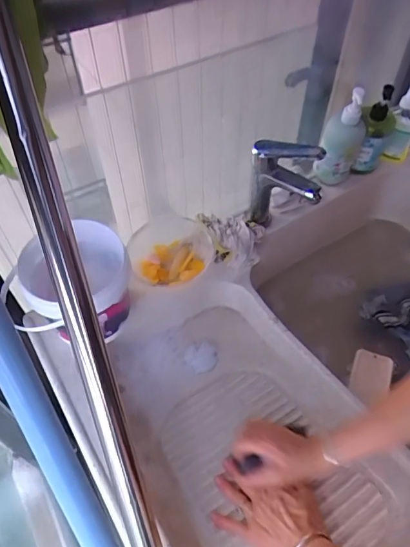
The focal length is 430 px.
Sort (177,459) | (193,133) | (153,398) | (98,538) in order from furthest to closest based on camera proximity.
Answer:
(193,133)
(153,398)
(177,459)
(98,538)

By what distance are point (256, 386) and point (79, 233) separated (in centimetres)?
37.7

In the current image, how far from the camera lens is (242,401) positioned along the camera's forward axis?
0.69m

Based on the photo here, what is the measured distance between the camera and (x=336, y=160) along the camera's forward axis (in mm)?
794

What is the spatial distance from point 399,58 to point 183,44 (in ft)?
1.79

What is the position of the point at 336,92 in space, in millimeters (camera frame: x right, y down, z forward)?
(316, -436, 1027)

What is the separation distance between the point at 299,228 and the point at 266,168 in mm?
174

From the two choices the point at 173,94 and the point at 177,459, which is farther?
the point at 173,94

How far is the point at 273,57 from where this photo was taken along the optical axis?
0.84 m

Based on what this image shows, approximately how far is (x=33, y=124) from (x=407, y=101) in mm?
758

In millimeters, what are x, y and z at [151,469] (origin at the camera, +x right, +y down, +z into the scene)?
(-80, 291, 631)

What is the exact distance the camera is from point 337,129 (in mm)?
765

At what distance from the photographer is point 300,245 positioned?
864mm

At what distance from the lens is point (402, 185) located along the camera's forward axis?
0.92m

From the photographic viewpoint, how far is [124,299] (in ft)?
2.00

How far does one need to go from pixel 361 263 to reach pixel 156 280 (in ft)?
1.53

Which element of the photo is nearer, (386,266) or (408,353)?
(408,353)

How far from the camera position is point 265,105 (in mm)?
914

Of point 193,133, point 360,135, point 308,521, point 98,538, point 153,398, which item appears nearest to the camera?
point 98,538

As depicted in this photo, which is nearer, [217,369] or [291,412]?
[291,412]

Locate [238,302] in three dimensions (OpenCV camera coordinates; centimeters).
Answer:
(6.3, 5.5, 79.6)

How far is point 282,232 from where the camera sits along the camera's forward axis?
30.87 inches
